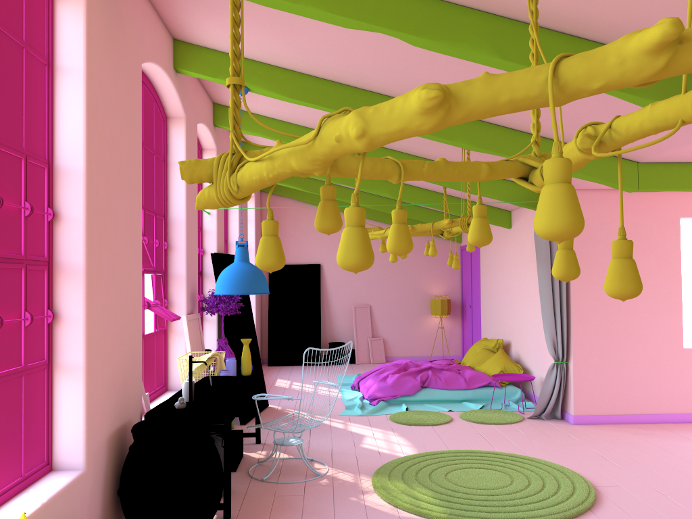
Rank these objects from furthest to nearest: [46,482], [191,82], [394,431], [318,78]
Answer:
[394,431]
[191,82]
[318,78]
[46,482]

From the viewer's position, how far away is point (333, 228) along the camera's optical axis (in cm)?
211

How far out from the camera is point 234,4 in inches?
85.1

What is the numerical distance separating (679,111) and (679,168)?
5.09 meters

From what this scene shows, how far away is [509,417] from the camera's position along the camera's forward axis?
770cm

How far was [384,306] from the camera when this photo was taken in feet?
44.1

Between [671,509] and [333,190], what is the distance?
4228 mm

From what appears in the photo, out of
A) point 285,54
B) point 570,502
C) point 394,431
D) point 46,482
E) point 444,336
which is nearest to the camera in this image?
point 46,482

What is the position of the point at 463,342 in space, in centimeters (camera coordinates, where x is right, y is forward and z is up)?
(262, 1339, -170)

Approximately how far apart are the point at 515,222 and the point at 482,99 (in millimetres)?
8639

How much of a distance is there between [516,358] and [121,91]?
745 centimetres

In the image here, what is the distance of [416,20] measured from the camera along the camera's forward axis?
12.2 feet

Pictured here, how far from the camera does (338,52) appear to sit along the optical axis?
4992mm

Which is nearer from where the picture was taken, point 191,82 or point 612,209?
point 191,82

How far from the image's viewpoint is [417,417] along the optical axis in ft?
25.5

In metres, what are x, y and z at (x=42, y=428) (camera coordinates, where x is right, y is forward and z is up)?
(-1.75, 3.46, -0.94)

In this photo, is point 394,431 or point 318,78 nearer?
point 318,78

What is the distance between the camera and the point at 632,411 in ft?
24.5

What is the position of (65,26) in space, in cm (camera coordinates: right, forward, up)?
(-169, 361, 145)

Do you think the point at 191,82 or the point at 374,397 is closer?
the point at 191,82

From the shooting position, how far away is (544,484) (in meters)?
5.16

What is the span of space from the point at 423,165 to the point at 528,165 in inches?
19.8

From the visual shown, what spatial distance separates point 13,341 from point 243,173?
1.94 metres
